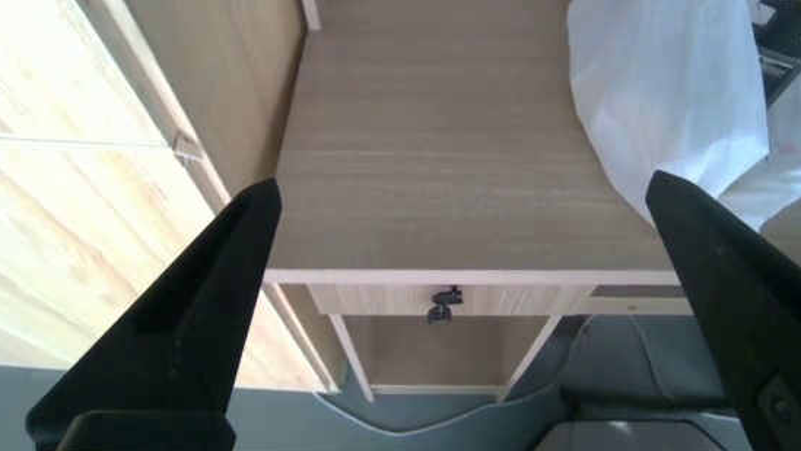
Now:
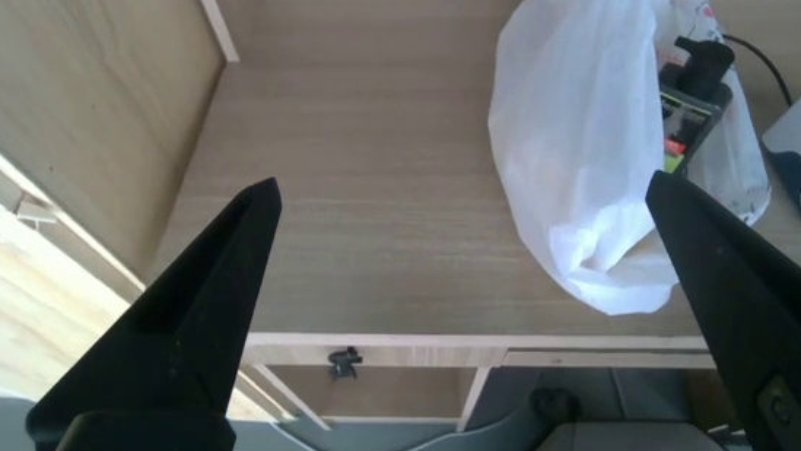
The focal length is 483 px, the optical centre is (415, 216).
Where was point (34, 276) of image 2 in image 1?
[159, 220]
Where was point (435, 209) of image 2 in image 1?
[526, 161]
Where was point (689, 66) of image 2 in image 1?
[772, 22]
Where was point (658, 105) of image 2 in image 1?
[755, 53]
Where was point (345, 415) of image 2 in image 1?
[393, 383]
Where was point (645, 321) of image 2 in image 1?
hidden
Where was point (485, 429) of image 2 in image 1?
[523, 400]
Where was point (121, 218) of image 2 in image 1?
[239, 166]
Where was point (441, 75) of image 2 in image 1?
[514, 42]
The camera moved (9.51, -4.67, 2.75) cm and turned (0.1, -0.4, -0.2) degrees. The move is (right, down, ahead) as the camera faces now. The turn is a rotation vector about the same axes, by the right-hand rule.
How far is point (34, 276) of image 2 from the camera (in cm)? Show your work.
Match in image 1: (159, 220)
Lens distortion: small
Corrected for the turn = (159, 220) rotated by (-0.1, 0.4, 0.2) degrees = (163, 220)
Shift in x = 163 - 34 = 129 px
Pixels from centre = 163 - 415 = -252 px
Depth = (focal length * move right - pixels from centre * move ahead) / shift = (483 * 9.51 - (-252) * 2.75) / 129 = (4593.33 - (-693)) / 129 = 5286.33 / 129 = 41.0 cm
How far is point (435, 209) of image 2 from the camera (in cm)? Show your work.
Match in image 1: (526, 161)
Lens distortion: small
Corrected for the turn = (526, 161) rotated by (-0.1, 0.4, 0.2) degrees = (530, 162)
Shift in x = 530 - 435 = 95 px
Pixels from centre = 530 - 415 = 115 px
Depth = (focal length * move right - pixels from centre * move ahead) / shift = (483 * 9.51 - 115 * 2.75) / 95 = (4593.33 - 316.25) / 95 = 4277.08 / 95 = 45.0 cm
